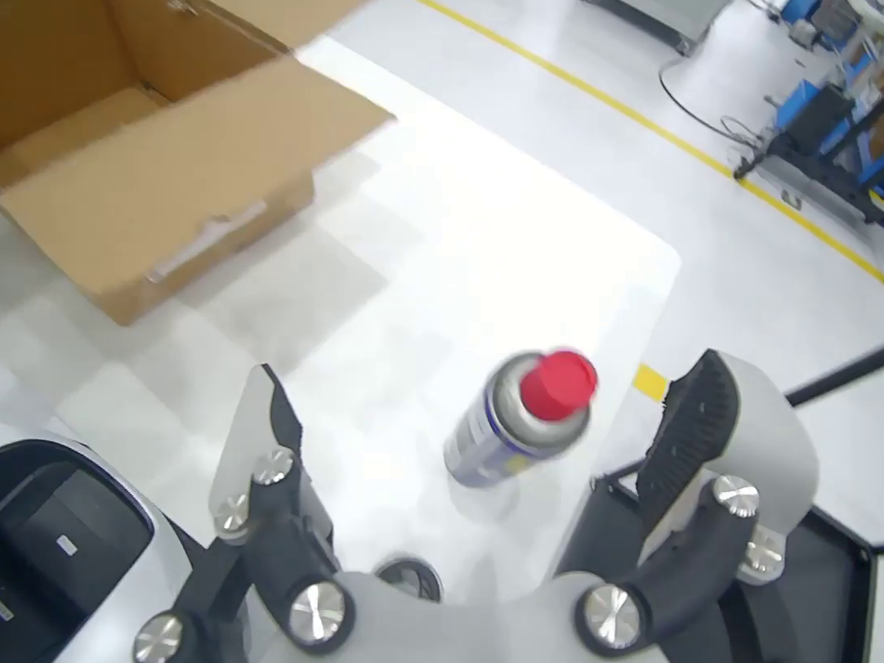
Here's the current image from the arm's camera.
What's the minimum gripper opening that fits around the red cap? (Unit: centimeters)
About 4.0 centimetres.

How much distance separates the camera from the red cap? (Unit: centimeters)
About 19.6 centimetres.

